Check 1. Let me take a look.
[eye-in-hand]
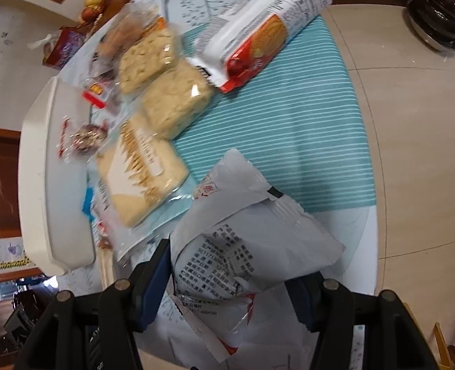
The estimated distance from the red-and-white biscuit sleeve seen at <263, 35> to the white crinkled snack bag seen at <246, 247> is 15.9 cm.
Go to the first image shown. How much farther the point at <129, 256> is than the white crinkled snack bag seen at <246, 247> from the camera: 15.0 cm.
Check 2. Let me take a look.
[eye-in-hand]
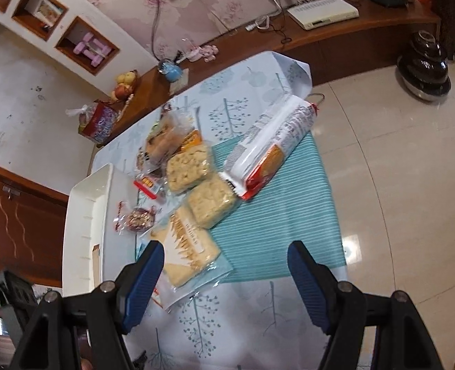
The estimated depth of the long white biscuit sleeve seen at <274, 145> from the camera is 26.8 cm.
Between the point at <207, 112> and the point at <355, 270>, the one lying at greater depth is the point at <355, 270>.
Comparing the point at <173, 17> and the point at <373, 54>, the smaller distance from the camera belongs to the point at <373, 54>.
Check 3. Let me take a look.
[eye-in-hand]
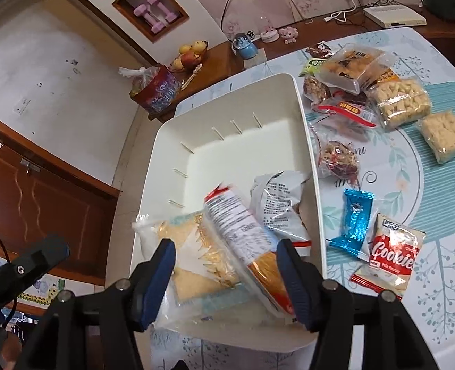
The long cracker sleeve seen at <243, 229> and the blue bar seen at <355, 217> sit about 12.8 cm from each other.
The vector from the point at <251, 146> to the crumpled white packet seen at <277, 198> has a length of 13.3 cm.
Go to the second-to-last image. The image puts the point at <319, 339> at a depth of 19.3 cm.
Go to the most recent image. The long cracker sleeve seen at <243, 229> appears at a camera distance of 21.8 cm.
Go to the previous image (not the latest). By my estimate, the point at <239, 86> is 40.0 cm from the camera.
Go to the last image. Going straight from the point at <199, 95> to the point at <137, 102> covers 61.7 cm.
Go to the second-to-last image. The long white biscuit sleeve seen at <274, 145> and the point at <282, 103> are 7.1 cm apart.
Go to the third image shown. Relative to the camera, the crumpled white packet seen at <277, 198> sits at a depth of 23.4 cm.
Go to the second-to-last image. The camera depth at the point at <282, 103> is 28.4 cm.
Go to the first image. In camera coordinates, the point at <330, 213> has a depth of 15.8 cm.
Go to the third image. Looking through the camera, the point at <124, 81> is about 215.1 cm away.
